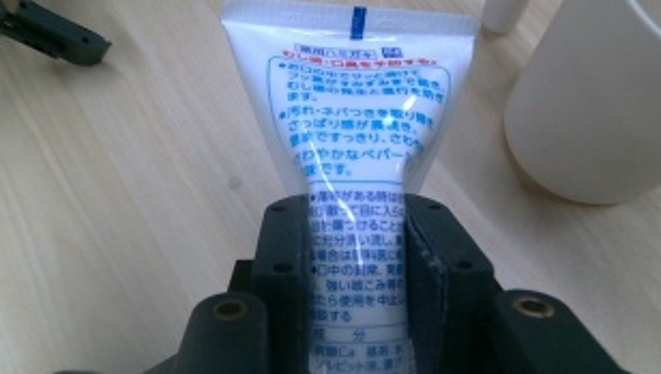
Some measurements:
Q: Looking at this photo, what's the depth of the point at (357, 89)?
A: 107 millimeters
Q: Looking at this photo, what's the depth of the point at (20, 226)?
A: 205 millimeters
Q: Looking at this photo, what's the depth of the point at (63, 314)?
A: 191 millimeters
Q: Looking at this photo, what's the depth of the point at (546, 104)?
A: 172 millimeters
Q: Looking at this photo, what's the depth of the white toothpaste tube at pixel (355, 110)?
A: 104 millimeters
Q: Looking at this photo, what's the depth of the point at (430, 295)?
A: 79 millimeters
